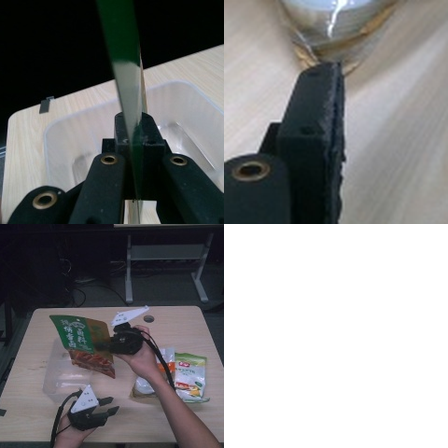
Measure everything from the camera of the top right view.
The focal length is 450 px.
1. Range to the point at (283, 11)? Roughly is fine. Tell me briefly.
Estimated at 9 inches.
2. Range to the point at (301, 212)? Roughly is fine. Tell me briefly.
Estimated at 3 inches.
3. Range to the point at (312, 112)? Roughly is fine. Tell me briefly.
Estimated at 3 inches.
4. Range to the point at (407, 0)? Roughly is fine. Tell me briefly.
Estimated at 10 inches.
